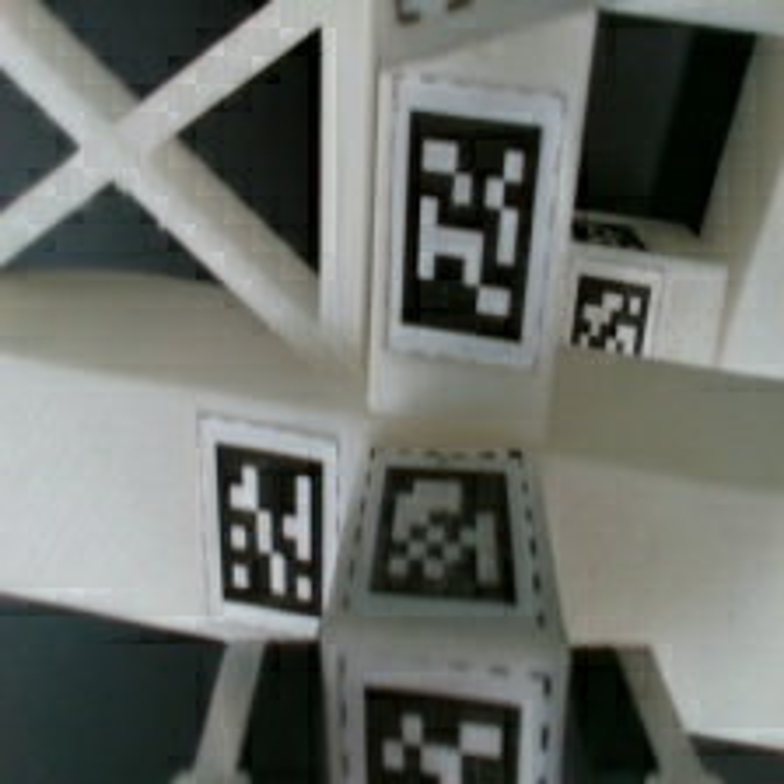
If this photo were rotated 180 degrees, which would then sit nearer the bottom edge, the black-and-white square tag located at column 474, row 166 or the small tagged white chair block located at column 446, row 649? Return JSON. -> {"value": "the black-and-white square tag"}
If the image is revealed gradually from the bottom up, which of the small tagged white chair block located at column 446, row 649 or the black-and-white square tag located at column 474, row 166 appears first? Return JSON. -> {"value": "the small tagged white chair block"}
